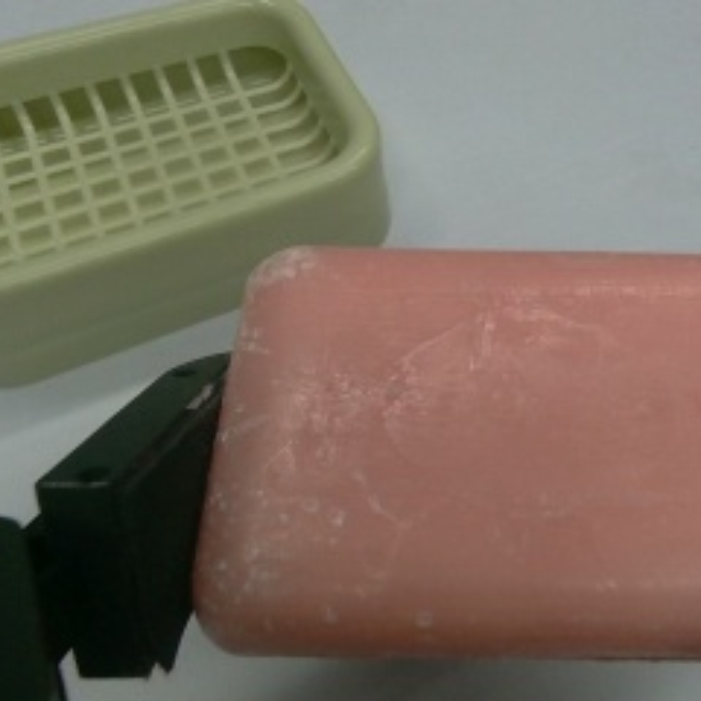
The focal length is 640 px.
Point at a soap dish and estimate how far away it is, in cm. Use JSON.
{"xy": [89, 165], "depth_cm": 17.5}
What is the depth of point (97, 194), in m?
0.172
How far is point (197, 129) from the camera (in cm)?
18.3
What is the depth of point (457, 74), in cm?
22.5
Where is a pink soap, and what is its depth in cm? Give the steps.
Pixel: (527, 474)
Endpoints: (531, 255), (531, 655)
Size in the image = 655 - 255 = 400 px
Actual size ~ 4.7 cm
Distance from the camera = focal length * actual size / size in the image = 640 * 4.7 / 400 = 7.5 cm
